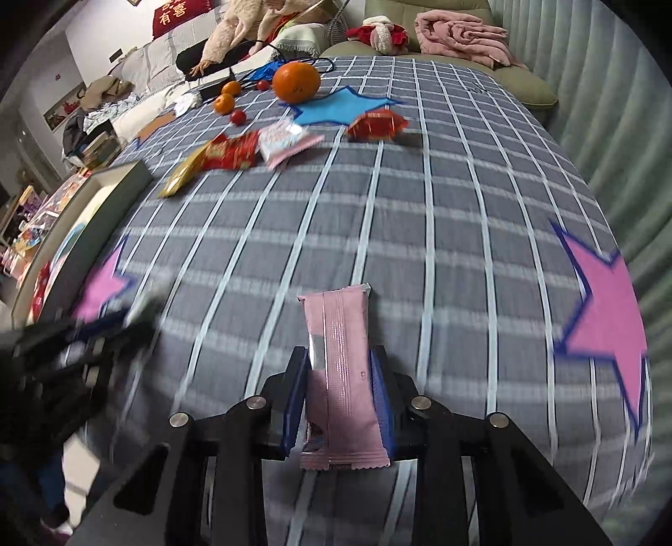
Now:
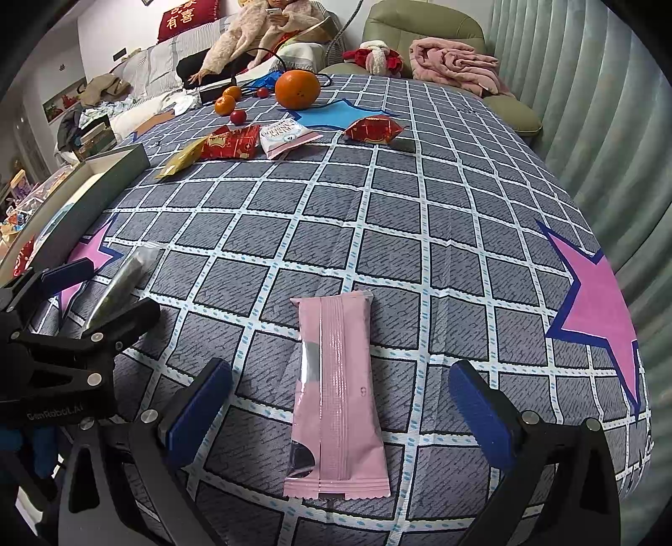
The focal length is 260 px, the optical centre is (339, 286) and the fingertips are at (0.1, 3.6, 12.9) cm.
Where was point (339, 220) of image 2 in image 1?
[342, 238]
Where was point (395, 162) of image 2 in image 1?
[400, 161]
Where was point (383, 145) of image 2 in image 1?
[388, 142]
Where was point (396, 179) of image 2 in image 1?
[401, 183]
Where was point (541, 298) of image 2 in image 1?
[547, 310]
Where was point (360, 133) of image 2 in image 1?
[363, 131]
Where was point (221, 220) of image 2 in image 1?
[227, 245]
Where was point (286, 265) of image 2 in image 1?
[292, 289]
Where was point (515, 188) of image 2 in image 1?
[529, 182]
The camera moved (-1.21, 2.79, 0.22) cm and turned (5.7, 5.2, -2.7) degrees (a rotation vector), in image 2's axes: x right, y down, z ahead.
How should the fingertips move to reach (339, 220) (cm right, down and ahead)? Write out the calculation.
Match in image 1: (342, 238)
Lens distortion: small
Without the rotation = (342, 238) rotated by (-5.7, -5.2, 2.7) degrees = (320, 264)
Parallax in y = 264 − 220 = 44 px
Pixels from centre = 264 − 286 = -22 px
Depth = (focal length × move down − pixels from centre × move ahead) ÷ parallax = (260 × 2.79 − (-22) × 0.22) ÷ 44 = (725.4 − (-4.84)) ÷ 44 = 730.24 ÷ 44 = 16.6 cm
Right of the camera = (x − centre x) × depth ÷ focal length = (339 − 339) × 16.6 ÷ 260 = 0.0 cm
Down from the camera = (y − centre y) × depth ÷ focal length = (220 − 286) × 16.6 ÷ 260 = -4.2 cm
From the fingertips = (right, down, depth) − fingertips = (0.0, -4.2, 16.6) − (0.1, 3.6, 12.9) = (-0.1, -7.8, 3.7) cm
Would closing now pinch that exact spot? no
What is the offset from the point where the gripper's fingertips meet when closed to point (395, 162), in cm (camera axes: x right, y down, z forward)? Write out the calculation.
Match in image 1: (400, 161)
Lens distortion: noticeable, but triangulation still works here
Without the rotation = (400, 161) rotated by (-5.7, -5.2, 2.7) degrees = (378, 196)
Parallax in y = 196 − 162 = 34 px
Pixels from centre = 196 − 286 = -90 px
Depth = (focal length × move down − pixels from centre × move ahead) ÷ parallax = (260 × 2.79 − (-90) × 0.22) ÷ 34 = (725.4 − (-19.8)) ÷ 34 = 745.2 ÷ 34 = 21.9 cm
Right of the camera ≈ 5.2 cm
Down from the camera ≈ -11.6 cm
From the fingertips = (right, down, depth) − fingertips = (5.2, -11.6, 21.9) − (0.1, 3.6, 12.9) = (5.1, -15.2, 9.0) cm
Would closing now pinch that exact spot? no
